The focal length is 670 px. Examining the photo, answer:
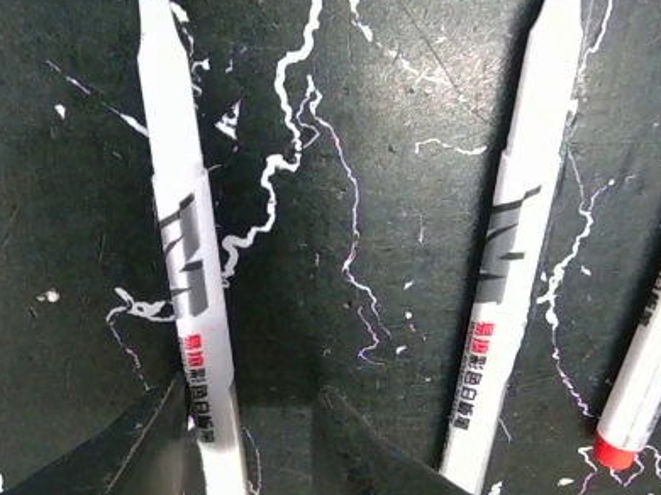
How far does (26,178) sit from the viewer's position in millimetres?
119

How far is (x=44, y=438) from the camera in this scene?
150mm

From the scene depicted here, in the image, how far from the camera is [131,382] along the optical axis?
144mm

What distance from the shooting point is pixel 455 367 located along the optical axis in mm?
152

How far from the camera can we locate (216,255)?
12.5cm

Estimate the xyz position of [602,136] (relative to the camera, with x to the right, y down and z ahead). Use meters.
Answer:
(0.049, -0.020, 0.129)

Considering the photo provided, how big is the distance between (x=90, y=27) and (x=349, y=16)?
0.043 meters

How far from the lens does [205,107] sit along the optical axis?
0.117 metres

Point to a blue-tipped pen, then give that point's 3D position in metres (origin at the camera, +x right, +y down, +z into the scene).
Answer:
(180, 244), at (-0.027, 0.000, 0.119)

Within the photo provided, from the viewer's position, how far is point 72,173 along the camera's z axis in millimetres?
120

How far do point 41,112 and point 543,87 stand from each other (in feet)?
0.280

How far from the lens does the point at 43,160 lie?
11.8 centimetres

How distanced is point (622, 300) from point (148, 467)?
0.106m

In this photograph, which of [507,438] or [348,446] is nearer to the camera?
[348,446]

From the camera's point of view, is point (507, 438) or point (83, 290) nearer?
point (83, 290)

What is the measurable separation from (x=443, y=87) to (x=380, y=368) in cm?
6.3

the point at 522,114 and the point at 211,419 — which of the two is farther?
the point at 211,419

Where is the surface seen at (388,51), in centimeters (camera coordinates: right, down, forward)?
(1.0, -3.3, 11.7)
